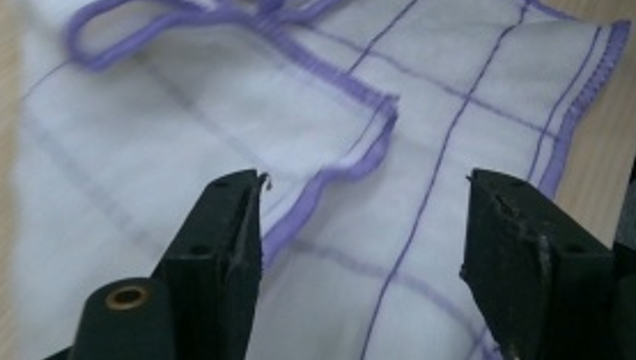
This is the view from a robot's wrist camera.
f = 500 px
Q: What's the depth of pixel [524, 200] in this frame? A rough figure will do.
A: Depth: 86 millimeters.
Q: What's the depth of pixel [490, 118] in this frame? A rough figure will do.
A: Depth: 190 millimeters.
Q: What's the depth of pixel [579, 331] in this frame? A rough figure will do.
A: Depth: 69 millimeters.
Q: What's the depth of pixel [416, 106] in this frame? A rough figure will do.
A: Depth: 187 millimeters.
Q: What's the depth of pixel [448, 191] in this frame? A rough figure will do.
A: Depth: 170 millimeters.
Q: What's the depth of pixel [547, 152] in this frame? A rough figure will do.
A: Depth: 184 millimeters.
